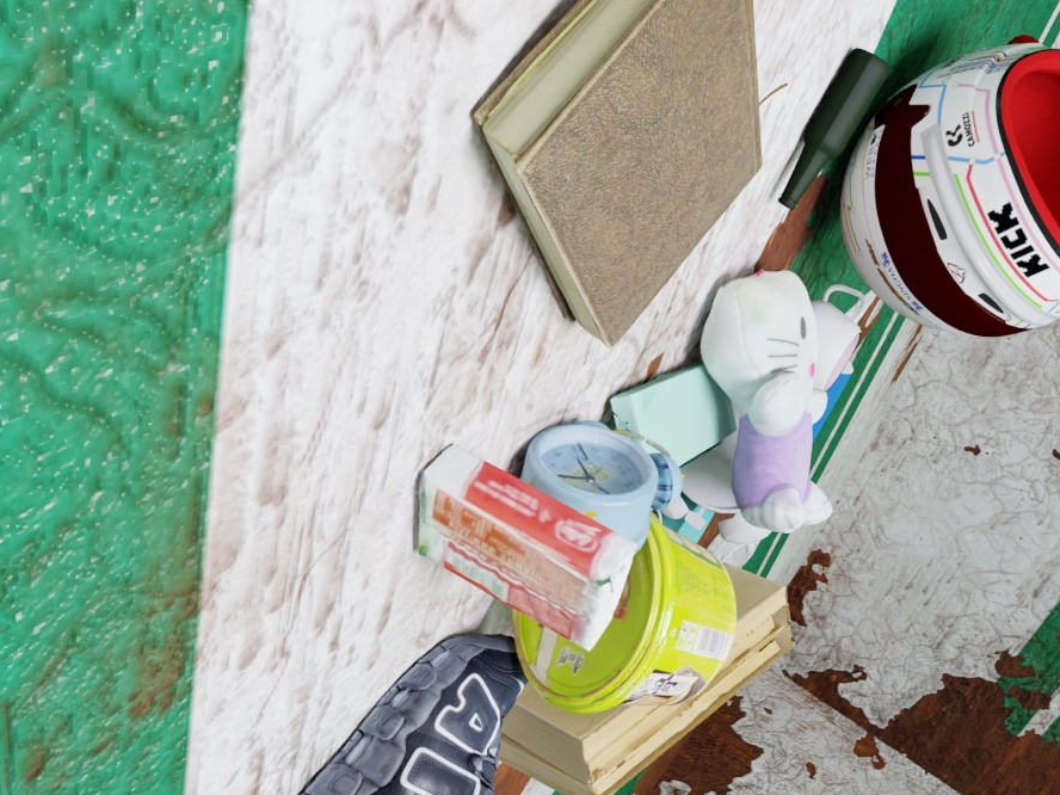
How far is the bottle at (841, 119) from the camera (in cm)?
81.3
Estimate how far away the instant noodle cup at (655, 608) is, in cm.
75.4
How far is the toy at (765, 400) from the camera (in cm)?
87.0
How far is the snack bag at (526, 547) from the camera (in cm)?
58.0
